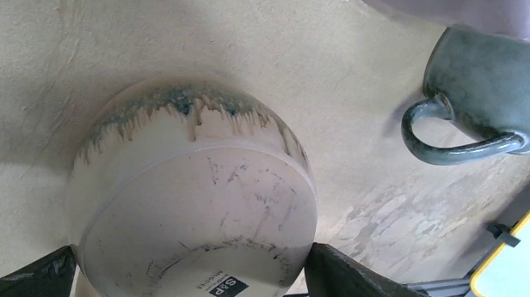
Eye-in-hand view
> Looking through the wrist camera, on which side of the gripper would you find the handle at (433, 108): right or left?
right
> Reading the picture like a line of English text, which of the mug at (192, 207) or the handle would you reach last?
the handle
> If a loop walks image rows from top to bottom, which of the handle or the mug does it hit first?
the handle
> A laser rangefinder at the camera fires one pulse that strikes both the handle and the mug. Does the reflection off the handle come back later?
yes
